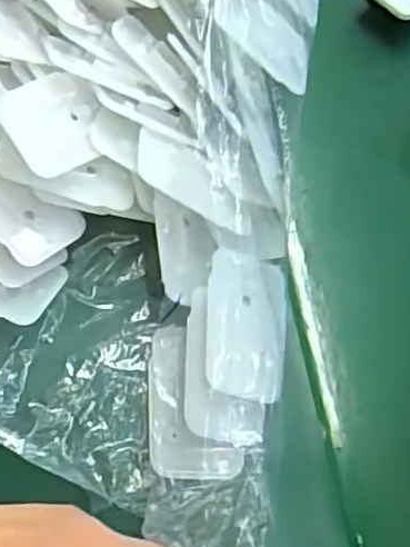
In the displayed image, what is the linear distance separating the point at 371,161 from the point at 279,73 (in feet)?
0.29

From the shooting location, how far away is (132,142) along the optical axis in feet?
1.04

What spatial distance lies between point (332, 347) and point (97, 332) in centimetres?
11.9

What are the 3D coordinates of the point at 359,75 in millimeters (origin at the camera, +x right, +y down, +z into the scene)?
(95, -123, 409)

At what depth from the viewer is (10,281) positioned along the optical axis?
12.19 inches

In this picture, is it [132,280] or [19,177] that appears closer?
[19,177]

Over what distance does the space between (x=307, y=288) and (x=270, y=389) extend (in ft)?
0.22

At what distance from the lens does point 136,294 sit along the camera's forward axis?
1.102 ft

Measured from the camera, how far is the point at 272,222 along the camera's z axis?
1.121 feet

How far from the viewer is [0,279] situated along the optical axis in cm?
31.1

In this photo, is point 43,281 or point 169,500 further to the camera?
point 43,281

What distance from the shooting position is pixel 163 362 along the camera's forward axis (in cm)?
32.1

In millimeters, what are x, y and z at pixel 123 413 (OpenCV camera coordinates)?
(-38, 65, 310)

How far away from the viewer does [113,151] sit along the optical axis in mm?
314

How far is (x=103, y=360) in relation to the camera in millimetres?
316

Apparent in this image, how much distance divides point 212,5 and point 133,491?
22.8 cm

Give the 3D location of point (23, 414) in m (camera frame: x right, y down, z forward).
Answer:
(-0.083, 0.064, 0.299)

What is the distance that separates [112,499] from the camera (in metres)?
0.29

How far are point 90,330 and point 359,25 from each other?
0.871 ft
